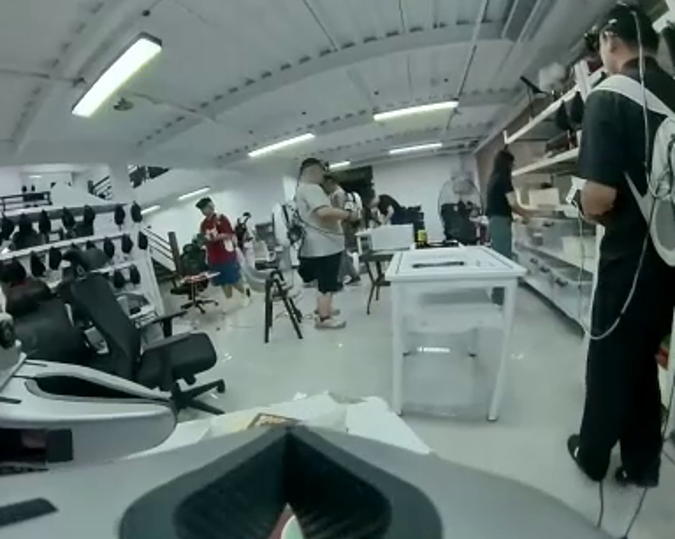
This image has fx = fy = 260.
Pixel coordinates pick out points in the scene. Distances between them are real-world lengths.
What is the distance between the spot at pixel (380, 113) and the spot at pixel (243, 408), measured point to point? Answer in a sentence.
My estimate is 4.00 m.
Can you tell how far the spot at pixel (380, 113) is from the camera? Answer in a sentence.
It's roughly 3.62 m from the lens.
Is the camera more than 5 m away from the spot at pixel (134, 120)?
No.
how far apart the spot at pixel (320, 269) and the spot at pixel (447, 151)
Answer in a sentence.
I get 4.15 m.
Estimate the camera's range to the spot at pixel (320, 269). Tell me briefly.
Looks like 2.57 m.
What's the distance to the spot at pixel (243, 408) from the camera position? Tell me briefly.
About 1.45 m.
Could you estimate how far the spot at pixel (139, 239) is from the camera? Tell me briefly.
2.97 m or so.
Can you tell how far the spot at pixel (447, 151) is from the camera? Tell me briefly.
About 5.05 m.
